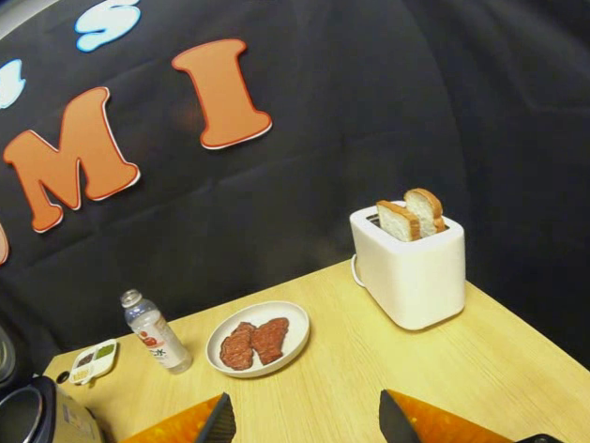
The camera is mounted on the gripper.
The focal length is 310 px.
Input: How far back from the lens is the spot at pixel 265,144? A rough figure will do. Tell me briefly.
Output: The depth is 25 inches.
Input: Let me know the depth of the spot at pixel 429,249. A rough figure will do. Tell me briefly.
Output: Approximately 13 inches.
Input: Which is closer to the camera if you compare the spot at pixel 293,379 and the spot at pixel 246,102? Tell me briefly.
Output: The spot at pixel 293,379, I think.
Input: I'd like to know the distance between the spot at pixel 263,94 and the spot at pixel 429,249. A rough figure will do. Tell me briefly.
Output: They're about 20 inches apart.
